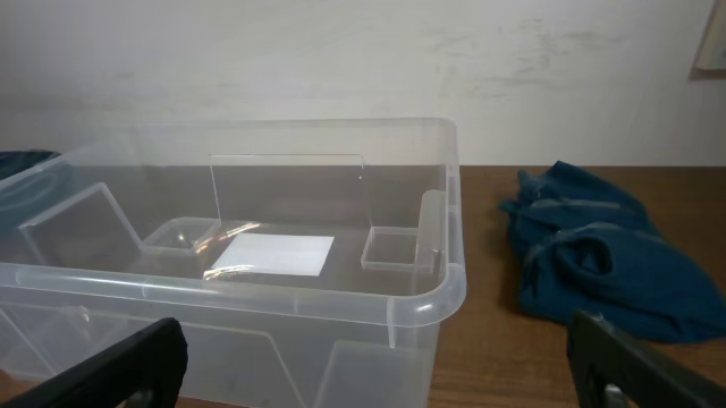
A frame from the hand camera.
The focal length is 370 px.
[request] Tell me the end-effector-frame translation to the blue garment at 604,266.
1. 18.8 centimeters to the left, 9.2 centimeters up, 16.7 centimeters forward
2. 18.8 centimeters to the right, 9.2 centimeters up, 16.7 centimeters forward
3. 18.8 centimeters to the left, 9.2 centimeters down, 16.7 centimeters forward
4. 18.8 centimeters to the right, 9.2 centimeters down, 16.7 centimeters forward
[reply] 4
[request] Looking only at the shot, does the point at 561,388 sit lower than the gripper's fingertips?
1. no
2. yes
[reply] 2
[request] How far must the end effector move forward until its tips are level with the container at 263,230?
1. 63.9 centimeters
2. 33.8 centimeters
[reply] 2
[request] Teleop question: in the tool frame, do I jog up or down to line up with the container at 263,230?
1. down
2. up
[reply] 1
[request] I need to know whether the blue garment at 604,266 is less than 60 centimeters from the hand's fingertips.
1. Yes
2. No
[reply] 1
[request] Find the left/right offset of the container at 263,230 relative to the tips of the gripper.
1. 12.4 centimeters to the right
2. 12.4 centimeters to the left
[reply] 2
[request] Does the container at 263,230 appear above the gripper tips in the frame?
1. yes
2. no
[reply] 1
